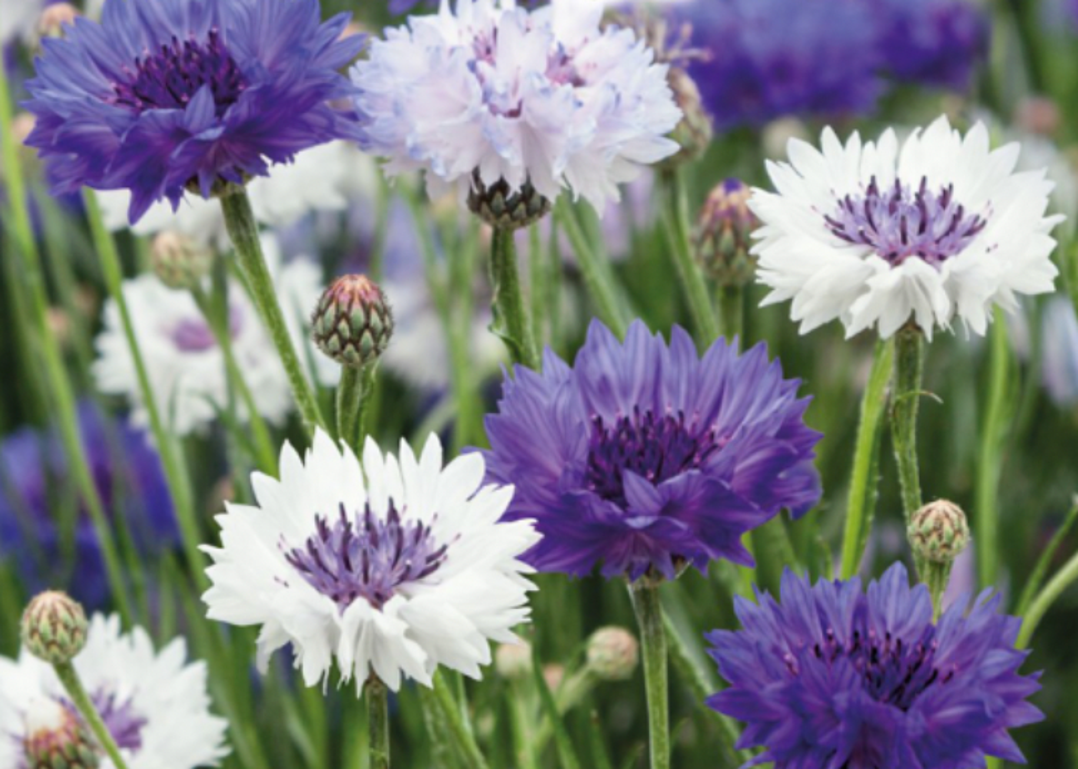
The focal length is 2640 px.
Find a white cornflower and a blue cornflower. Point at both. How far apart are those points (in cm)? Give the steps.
White cornflower: at (372, 565), depth ≈ 35.1 cm
Blue cornflower: at (651, 452), depth ≈ 36.3 cm
Difference across the image ≈ 4.0 cm
Depth difference = 36.3 - 35.1 = 1.2 cm
Total distance = sqrt(difference across the image^2 + depth difference^2) = sqrt(4.0^2 + 1.2^2) = 4.2 cm
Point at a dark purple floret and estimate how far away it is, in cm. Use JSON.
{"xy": [874, 678], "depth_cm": 34.4}
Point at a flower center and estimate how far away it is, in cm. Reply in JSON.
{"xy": [907, 222], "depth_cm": 38.1}
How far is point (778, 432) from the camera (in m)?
0.360
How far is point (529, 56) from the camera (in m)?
0.394
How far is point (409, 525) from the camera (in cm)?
35.5
